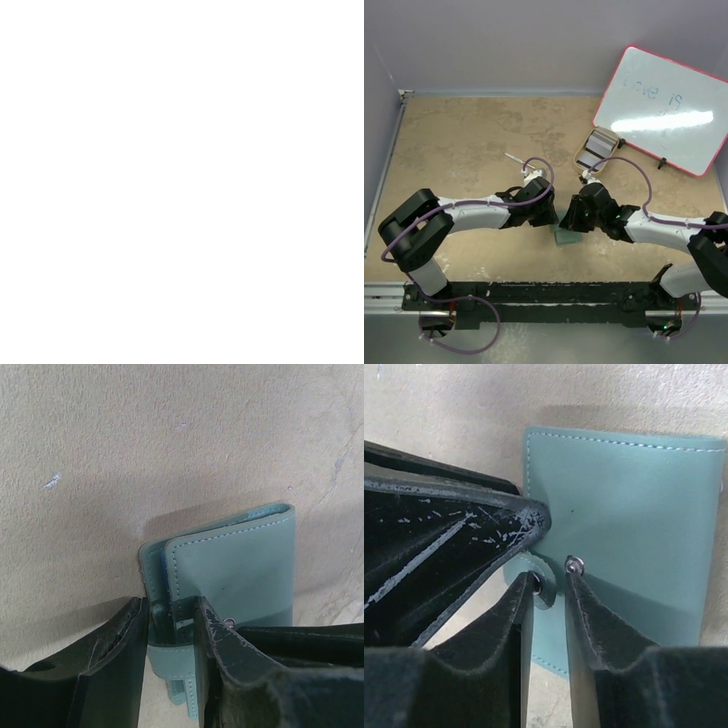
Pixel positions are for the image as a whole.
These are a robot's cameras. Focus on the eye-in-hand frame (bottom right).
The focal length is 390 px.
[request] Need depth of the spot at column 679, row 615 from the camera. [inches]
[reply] approximately 5.3 inches
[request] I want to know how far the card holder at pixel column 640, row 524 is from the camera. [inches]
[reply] approximately 5.1 inches
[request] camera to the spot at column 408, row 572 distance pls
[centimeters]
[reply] approximately 12.2 centimeters
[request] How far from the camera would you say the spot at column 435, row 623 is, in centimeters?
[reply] approximately 13.0 centimeters
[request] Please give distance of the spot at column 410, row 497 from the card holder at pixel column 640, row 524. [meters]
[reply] approximately 0.073 meters
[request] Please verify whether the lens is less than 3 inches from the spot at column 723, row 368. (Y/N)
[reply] N
